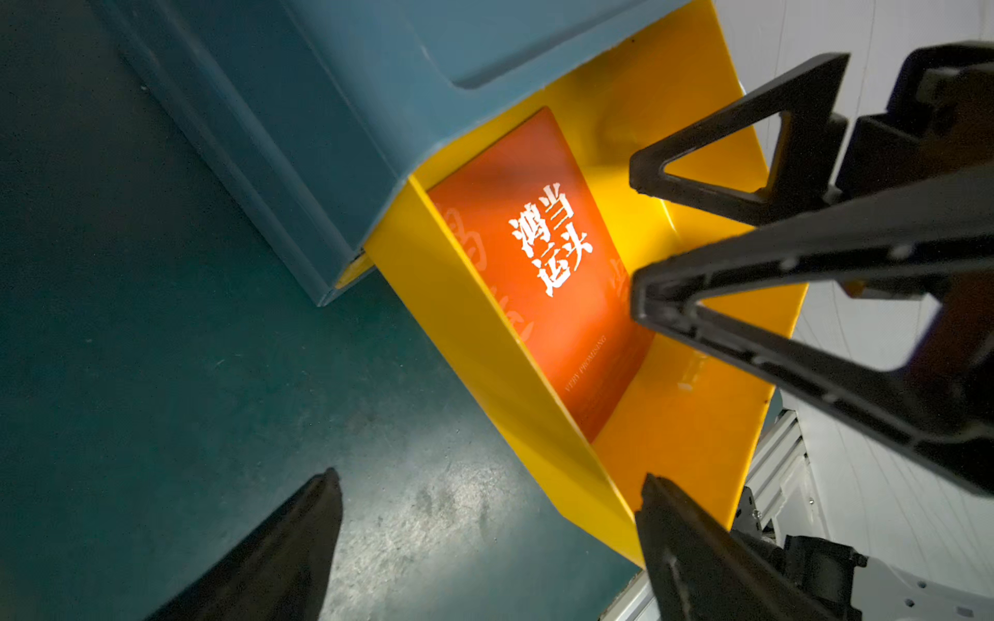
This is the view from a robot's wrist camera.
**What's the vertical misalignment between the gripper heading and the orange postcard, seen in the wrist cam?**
Up by 5.3 centimetres

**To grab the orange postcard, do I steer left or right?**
Right

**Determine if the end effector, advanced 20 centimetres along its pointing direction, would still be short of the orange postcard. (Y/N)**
N

